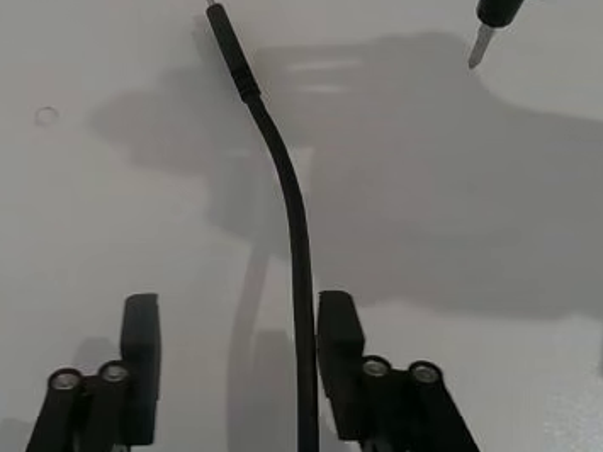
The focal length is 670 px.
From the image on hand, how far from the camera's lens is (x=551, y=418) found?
192 millimetres

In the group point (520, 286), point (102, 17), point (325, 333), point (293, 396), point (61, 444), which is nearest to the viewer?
point (61, 444)

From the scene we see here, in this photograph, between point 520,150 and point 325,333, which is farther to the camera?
point 520,150

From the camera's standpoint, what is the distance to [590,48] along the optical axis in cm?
27.3

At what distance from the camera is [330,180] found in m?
0.223

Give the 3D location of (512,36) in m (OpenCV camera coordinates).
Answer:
(0.080, -0.073, 0.271)

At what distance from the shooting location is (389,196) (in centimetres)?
22.3

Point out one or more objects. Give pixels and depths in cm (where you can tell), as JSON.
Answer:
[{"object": "small black plug", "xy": [228, 38], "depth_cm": 23.1}, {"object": "cord", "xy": [293, 218]}]

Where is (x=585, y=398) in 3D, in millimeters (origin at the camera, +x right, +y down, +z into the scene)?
(79, 49, 196)

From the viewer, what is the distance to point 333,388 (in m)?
0.152

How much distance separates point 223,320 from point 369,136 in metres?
0.084

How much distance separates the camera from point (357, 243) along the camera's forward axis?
21.1cm

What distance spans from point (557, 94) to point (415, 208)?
0.260 ft

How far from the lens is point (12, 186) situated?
203 millimetres

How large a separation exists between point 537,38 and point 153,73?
149 mm

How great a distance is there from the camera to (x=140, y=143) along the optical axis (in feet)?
0.722

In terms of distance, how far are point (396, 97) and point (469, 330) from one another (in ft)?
0.293

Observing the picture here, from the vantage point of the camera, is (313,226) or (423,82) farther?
(423,82)
